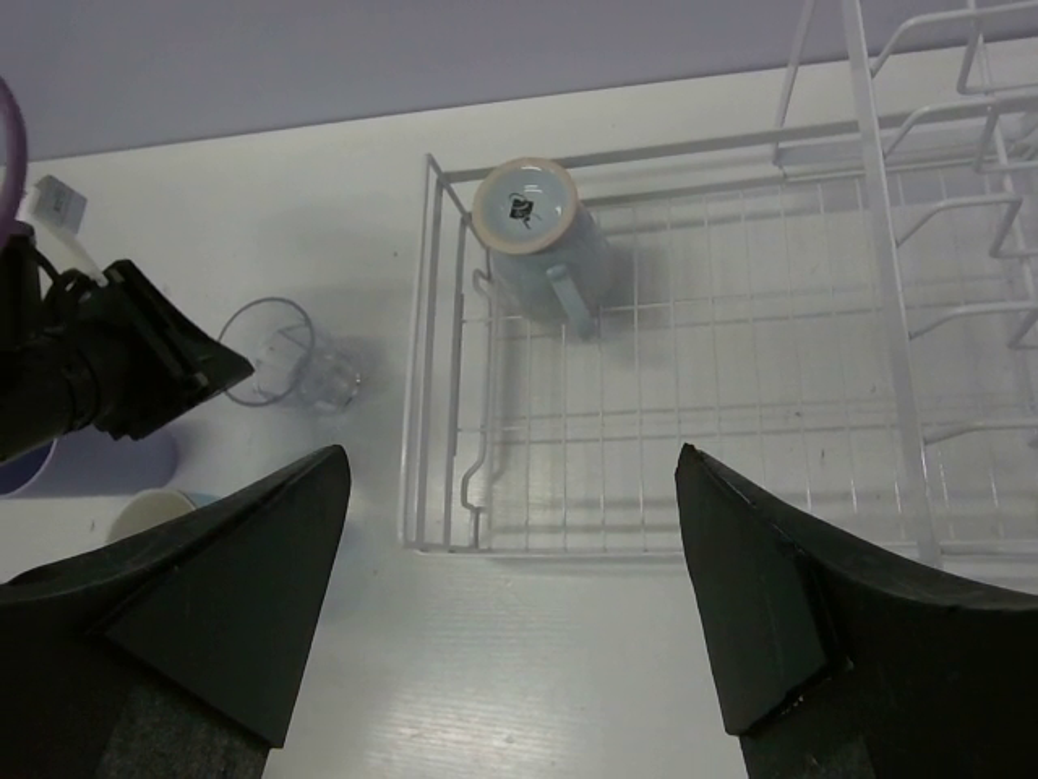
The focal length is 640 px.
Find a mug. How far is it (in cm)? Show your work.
Position in the image: (549, 250)
Edges: (498, 167), (592, 334)
Size in pixels = sqrt((592 - 498)^2 + (334 - 167)^2) = 192 px
True size: about 12.4 cm
Distance = focal length * true size / size in pixels = 640 * 12.4 / 192 = 41.3 cm
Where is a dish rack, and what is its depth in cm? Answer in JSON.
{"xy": [819, 315], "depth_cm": 47.2}
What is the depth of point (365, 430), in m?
0.53
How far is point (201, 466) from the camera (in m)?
0.56
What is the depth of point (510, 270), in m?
0.41
